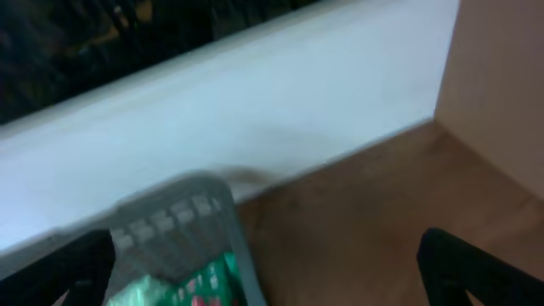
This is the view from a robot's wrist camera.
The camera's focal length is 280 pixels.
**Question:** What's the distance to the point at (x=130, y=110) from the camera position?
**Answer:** Roughly 49.7 centimeters.

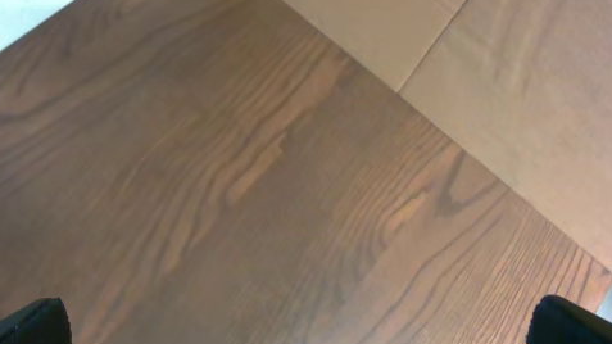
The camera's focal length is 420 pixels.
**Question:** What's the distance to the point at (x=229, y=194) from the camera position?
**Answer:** Roughly 51.8 centimeters.

